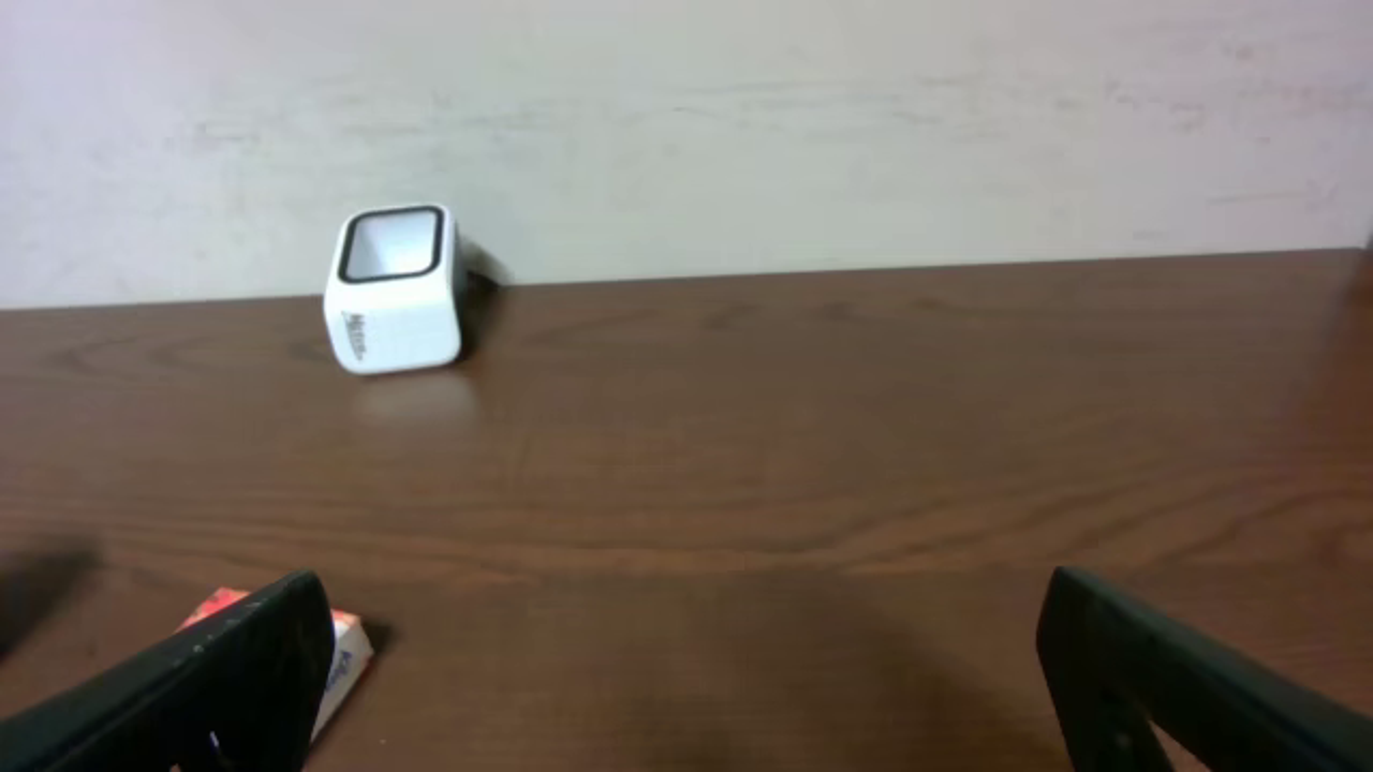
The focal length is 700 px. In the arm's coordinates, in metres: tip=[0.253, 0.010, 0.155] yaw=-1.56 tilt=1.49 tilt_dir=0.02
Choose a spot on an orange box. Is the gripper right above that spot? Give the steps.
Orange box: pixel (348, 650)
Spot straight below the gripper: below the image
Gap right in the image ≈ -0.044 m
Gap up in the image ≈ -0.004 m
Image right, in the arm's axes = (cos(yaw), sin(yaw)) = (cos(-1.56), sin(-1.56)) = (0.011, -1.000)
Image up, in the arm's axes = (-sin(yaw), cos(yaw)) = (1.000, 0.011)
Move = gap right × image right + gap up × image up = -0.044 × (0.011, -1.000) + (-0.004) × (1.000, 0.011) = (-0.004, 0.044) m
Goal = tip + move = (0.253, 0.010) + (-0.004, 0.044) = (0.249, 0.054) m
Distance to move = √((-0.004)² + 0.044²) = 0.044 m
Lined up (within 0.02 m)? 0.044 ≥ 0.02, so no
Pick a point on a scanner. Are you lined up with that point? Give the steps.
Scanner: pixel (397, 290)
Spot straight below the gripper: below the image
Gap right in the image ≈ -0.202 m
Gap up in the image ≈ 0.370 m
Image right, in the arm's axes = (cos(yaw), sin(yaw)) = (cos(-1.56), sin(-1.56)) = (0.011, -1.000)
Image up, in the arm's axes = (-sin(yaw), cos(yaw)) = (1.000, 0.011)
Move = gap right × image right + gap up × image up = -0.202 × (0.011, -1.000) + 0.370 × (1.000, 0.011) = (0.368, 0.206) m
Goal = tip + move = (0.253, 0.010) + (0.368, 0.206) = (0.621, 0.216) m
Distance to move = √(0.368² + 0.206²) = 0.422 m
Lined up (within 0.02 m)? 0.422 ≥ 0.02, so no
